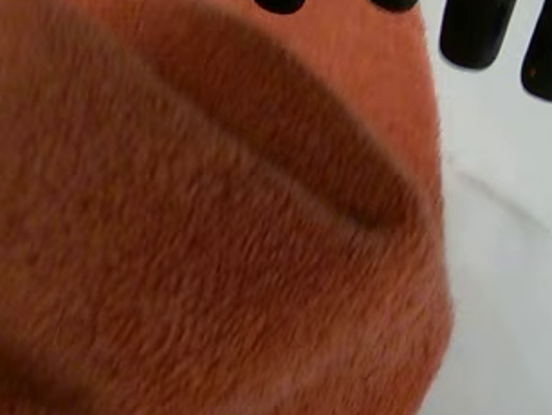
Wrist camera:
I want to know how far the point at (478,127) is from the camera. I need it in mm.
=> 296 millimeters.
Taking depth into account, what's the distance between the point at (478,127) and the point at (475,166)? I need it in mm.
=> 23 millimeters.
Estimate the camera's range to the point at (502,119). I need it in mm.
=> 306 millimeters.
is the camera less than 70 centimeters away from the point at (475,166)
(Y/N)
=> Y.
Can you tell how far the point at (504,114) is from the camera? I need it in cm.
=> 30.9 centimeters.
